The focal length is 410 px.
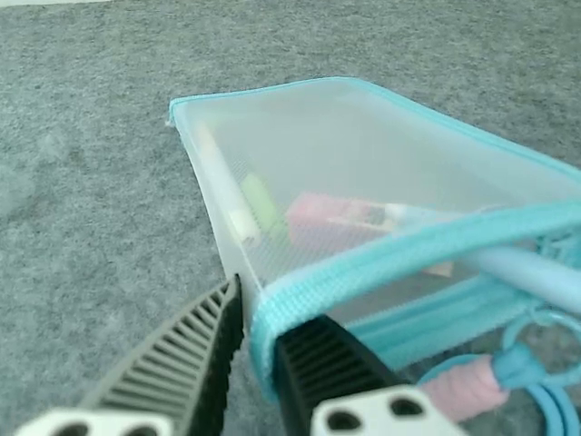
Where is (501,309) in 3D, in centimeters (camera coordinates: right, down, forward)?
(7.0, 2.9, 13.5)

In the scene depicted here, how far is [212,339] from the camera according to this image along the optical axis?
9.7cm

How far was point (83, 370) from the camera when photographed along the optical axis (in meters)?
0.181

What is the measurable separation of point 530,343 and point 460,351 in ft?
0.124

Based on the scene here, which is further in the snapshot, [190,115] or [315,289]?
[190,115]

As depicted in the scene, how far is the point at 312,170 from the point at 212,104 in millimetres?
91

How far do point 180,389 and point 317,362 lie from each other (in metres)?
0.029

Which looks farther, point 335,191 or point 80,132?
point 80,132

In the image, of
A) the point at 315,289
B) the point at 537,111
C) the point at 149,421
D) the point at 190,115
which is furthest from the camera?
the point at 537,111

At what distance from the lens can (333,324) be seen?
0.103 metres

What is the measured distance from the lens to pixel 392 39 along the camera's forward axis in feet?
1.054

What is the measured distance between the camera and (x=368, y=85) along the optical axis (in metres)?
0.284

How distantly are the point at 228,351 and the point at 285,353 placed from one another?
0.020 meters

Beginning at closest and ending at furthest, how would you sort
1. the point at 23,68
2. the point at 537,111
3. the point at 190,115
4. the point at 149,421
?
1. the point at 149,421
2. the point at 190,115
3. the point at 537,111
4. the point at 23,68

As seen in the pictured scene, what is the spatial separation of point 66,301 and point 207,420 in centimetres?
14.8

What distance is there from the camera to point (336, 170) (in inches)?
7.87

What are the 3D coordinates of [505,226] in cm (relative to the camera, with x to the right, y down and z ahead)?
(5.8, 0.2, 11.1)

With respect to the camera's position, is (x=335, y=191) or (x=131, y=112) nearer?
(x=335, y=191)

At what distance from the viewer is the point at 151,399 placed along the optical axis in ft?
0.262

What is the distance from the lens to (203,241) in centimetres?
21.9

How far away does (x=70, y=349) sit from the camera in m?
0.187

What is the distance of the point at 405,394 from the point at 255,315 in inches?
1.68

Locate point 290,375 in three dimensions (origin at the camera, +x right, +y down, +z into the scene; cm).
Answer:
(0.0, 3.3, 8.8)
